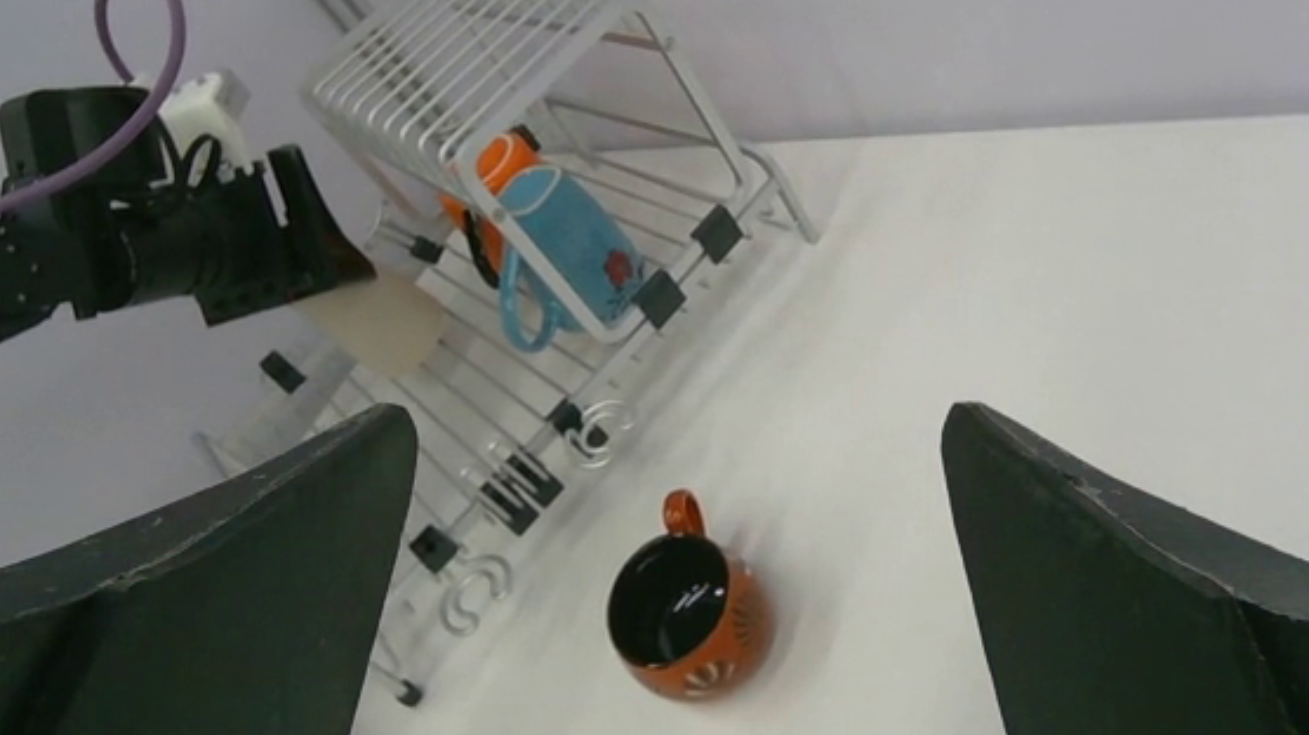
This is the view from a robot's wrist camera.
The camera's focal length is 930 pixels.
Which way should the dish rack at 399,100 slide to reach the farther side edge of the photo, left or right?
(A) right
(B) left
A
Which side of the image centre is crowded by the dish rack at 399,100, right or left?
(A) left
(B) right
A
